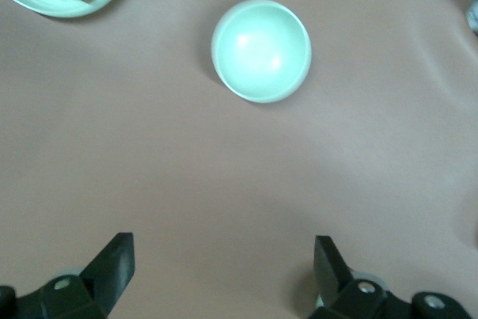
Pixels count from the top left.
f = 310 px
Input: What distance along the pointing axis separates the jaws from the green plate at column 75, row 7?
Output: Approximately 11.2 inches.
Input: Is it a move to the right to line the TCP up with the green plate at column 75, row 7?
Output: No.
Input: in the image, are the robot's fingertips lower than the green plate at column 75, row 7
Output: Yes.
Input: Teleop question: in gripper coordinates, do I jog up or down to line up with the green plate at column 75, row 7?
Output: Up.
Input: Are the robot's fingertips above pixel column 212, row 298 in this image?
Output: Yes.
